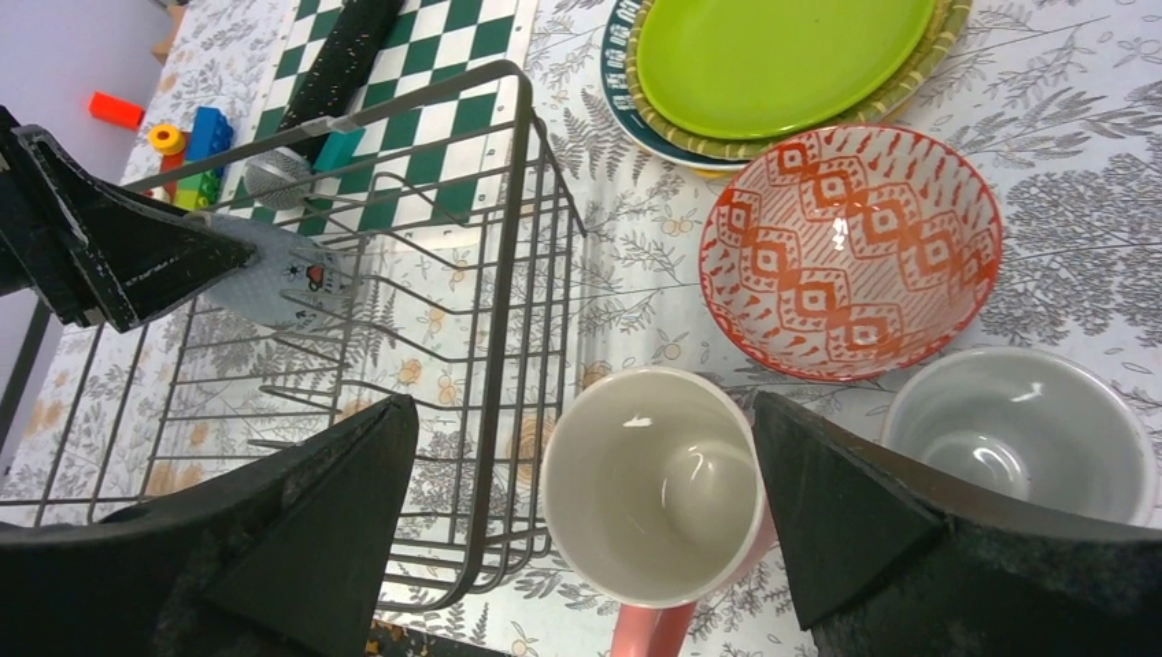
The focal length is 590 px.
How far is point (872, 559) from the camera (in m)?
0.088
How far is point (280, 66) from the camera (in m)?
0.604
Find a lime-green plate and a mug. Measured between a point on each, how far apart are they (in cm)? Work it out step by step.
Lime-green plate: at (757, 67), depth ≈ 31.2 cm
Mug: at (651, 478), depth ≈ 28.8 cm
Offset across the image ≈ 21.9 cm
Depth offset = 31.2 - 28.8 = 2.4 cm
Straight-line distance = √(offset across the image² + depth offset²) = √(21.9² + 2.4²) = 22.0 cm
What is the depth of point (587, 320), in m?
0.354
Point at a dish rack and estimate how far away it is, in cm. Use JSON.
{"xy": [296, 377], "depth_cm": 45.1}
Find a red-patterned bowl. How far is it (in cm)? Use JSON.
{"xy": [848, 256], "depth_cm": 29.0}
